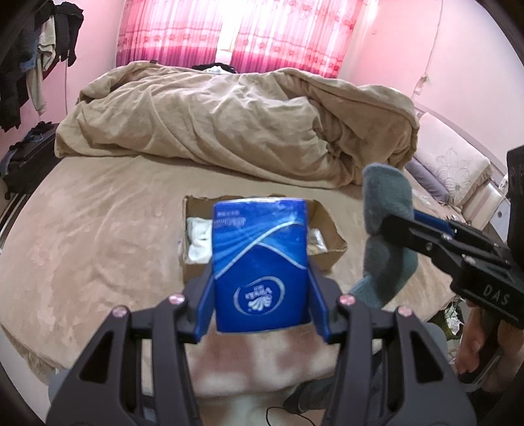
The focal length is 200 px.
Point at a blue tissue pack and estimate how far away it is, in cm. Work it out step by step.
Location: (259, 262)
Opposite edges: (211, 266), (307, 263)
Size in pixels = sqrt((307 - 211)^2 + (266 - 263)^2) = 96 px
True size ≈ 5.0 cm
Depth = focal length * true size / size in pixels = 200 * 5.0 / 96 = 10.4 cm
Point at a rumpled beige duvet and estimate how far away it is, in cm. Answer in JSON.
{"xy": [235, 121], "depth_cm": 45.3}
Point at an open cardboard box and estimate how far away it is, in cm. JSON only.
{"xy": [331, 236], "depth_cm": 34.4}
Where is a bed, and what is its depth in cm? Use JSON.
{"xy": [91, 222], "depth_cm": 28.0}
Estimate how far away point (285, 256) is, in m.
0.10
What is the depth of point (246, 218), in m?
0.10
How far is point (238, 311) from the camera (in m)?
0.09
